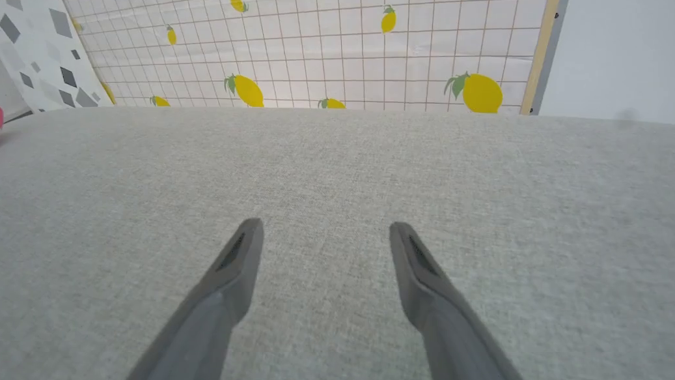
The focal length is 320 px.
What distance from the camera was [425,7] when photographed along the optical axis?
25.69 inches

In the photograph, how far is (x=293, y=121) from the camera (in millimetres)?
280

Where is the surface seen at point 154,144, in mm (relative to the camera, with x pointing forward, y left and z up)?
(264, 155, 39)

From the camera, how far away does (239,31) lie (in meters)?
0.791

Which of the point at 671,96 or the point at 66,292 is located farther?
the point at 671,96

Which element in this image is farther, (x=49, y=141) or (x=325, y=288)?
(x=49, y=141)

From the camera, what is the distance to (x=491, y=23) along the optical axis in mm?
635

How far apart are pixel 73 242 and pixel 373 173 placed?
17.4 cm

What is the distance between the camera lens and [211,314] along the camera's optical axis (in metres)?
0.076

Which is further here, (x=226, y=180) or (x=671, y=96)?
(x=671, y=96)

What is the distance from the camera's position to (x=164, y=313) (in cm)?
12.3

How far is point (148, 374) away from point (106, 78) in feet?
4.148

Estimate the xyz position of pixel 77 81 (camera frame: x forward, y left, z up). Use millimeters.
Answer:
(1057, 909, 380)

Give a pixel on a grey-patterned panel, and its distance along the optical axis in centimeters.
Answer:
(27,38), 100.1 centimeters

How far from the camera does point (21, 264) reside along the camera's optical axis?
0.500ft

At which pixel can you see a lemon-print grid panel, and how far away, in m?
(314,38), 0.749 m

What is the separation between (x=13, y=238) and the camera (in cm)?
17.0

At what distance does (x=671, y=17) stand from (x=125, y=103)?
1453mm

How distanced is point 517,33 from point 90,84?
4.119ft
